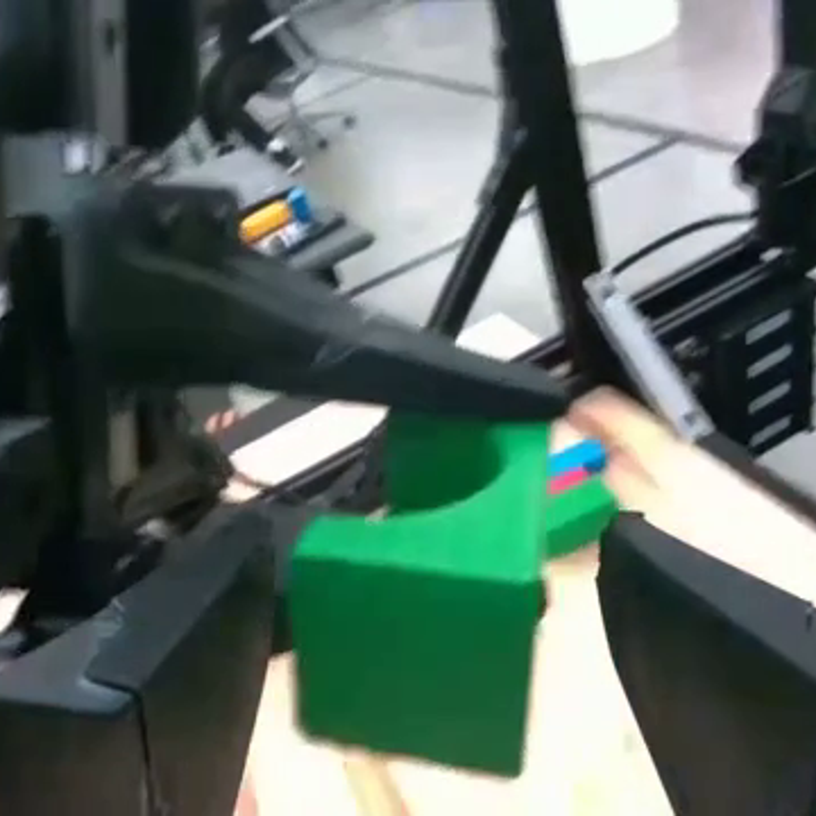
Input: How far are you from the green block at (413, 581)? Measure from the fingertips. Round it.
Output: 1 inch
